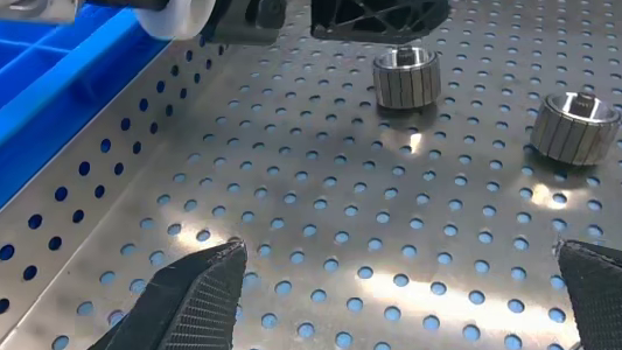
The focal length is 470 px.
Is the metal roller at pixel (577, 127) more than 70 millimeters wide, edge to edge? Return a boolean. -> false
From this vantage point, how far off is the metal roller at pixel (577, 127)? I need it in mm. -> 216 millimeters, roughly.
